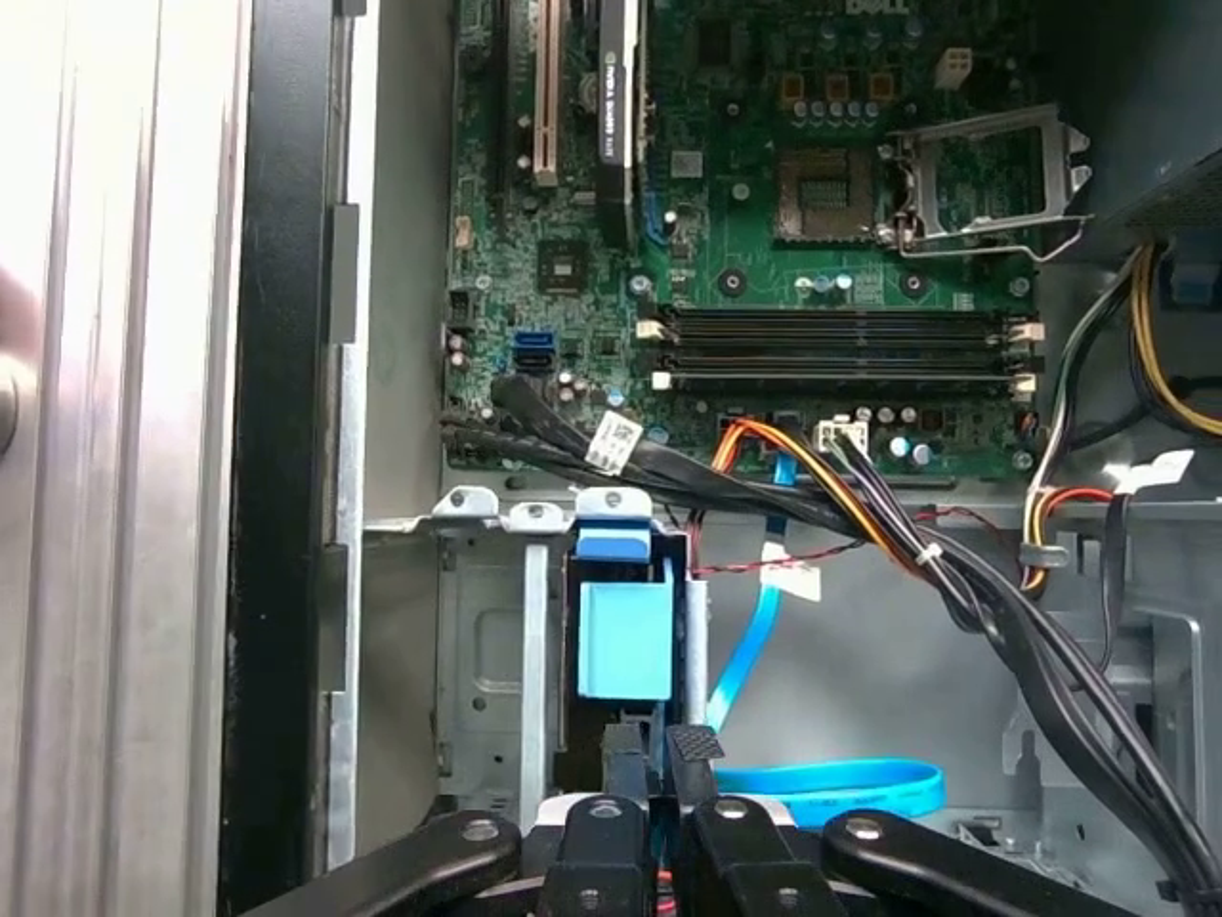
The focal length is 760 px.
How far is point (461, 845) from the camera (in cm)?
10.2
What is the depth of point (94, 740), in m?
0.342
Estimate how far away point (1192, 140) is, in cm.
23.6
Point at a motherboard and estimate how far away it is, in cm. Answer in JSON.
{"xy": [841, 213], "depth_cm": 31.9}
